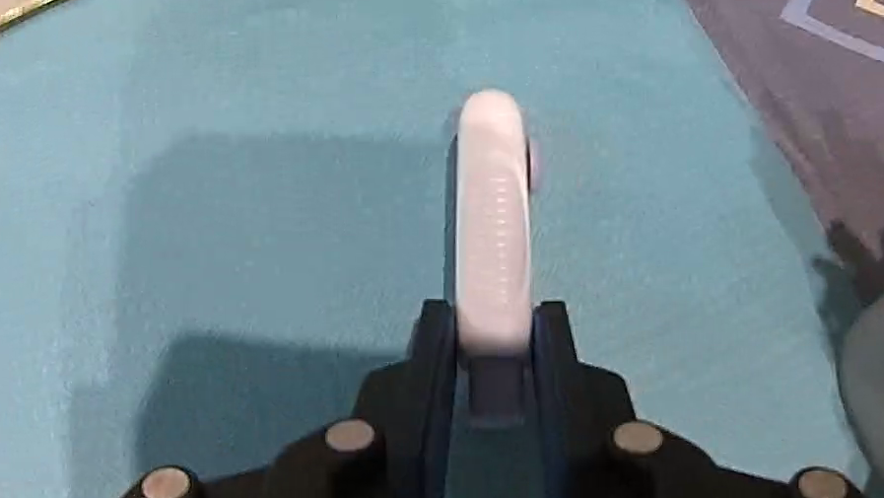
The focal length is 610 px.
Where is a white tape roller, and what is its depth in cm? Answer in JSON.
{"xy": [494, 217], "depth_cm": 12.9}
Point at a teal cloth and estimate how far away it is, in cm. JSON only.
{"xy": [321, 79], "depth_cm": 16.6}
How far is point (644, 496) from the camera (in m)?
0.07
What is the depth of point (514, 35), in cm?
19.1
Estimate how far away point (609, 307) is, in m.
0.15
